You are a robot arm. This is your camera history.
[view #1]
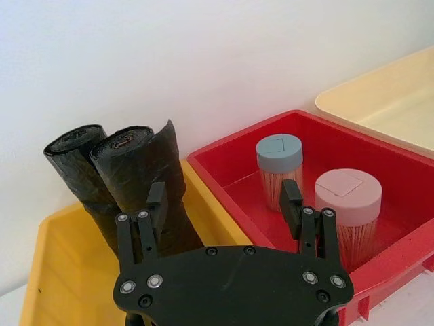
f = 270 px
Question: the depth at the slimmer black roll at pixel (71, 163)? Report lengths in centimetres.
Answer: Close to 21 cm.

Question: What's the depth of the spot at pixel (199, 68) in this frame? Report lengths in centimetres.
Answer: Looks like 33 cm.

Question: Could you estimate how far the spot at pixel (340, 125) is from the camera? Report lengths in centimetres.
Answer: 34 cm from the camera.

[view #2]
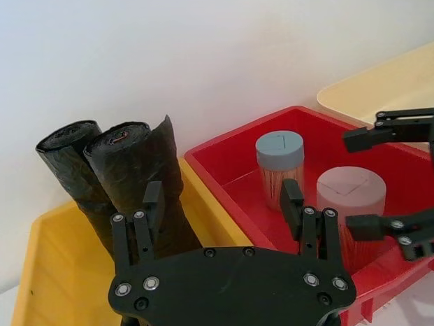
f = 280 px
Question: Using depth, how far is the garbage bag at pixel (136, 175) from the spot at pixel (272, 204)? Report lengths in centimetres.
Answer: It comes to 20 cm.

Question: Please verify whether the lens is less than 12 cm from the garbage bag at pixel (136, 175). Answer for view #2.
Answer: no

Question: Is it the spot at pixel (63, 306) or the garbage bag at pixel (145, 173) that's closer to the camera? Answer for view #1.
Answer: It's the garbage bag at pixel (145, 173).

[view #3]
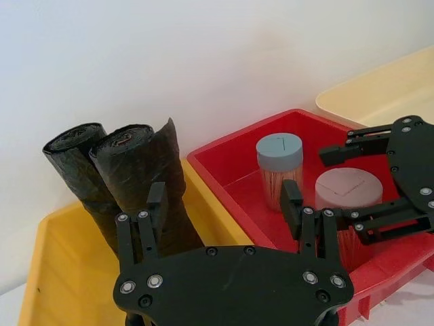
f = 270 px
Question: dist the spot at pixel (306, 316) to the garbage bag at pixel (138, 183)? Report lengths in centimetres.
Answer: ~13 cm

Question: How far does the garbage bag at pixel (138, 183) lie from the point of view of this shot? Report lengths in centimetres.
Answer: The garbage bag at pixel (138, 183) sits about 18 cm away.

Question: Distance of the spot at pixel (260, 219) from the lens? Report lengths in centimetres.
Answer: Close to 33 cm.

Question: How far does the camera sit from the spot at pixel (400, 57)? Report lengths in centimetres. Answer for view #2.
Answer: I'd estimate 45 cm.

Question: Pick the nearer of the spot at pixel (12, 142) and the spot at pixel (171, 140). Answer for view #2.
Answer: The spot at pixel (171, 140) is the nearer one.

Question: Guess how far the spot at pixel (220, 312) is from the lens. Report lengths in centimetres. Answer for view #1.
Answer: Looks like 10 cm.

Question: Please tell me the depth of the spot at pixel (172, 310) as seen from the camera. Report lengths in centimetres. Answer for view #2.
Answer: 9 cm.

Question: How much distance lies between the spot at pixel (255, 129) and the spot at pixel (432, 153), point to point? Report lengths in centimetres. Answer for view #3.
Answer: Just about 25 cm.

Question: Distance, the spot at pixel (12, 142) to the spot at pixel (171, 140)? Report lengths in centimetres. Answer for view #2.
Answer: My estimate is 18 cm.

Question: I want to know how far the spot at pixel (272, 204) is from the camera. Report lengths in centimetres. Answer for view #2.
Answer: The depth is 33 cm.

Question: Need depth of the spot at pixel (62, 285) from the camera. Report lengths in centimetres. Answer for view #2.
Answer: Maybe 28 cm.

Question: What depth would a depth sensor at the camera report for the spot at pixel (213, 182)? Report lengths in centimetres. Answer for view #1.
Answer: Estimated at 30 cm.

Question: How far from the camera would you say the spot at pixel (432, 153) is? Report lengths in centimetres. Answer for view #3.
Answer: The camera is 15 cm from the spot at pixel (432, 153).

